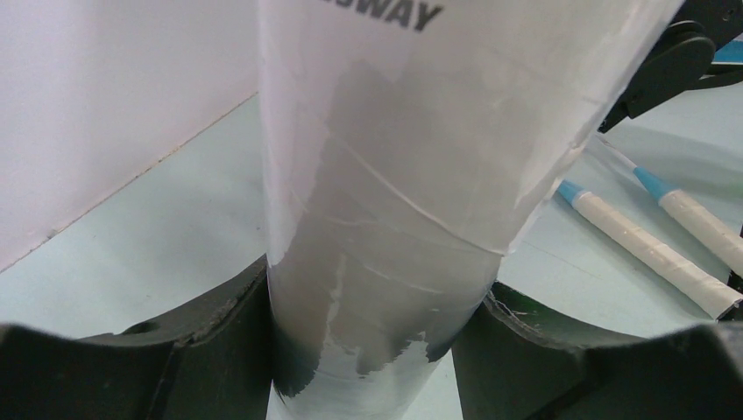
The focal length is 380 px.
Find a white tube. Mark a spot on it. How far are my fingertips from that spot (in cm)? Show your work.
Where the fingertips would meet: pixel (368, 256), depth ~ 14.9 cm
White tube: pixel (705, 227), depth ~ 36.4 cm
Forward = object depth - fingertip depth = 36.4 - 14.9 = 21.5 cm
Right of the fingertips ~ 32.6 cm
Down from the fingertips ~ -0.2 cm
Total distance = sqrt(forward**2 + right**2 + down**2) = sqrt(21.5**2 + 32.6**2 + (-0.2)**2) = 39.1 cm
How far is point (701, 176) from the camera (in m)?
0.43
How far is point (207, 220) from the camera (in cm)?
49.6
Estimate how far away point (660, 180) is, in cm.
41.0
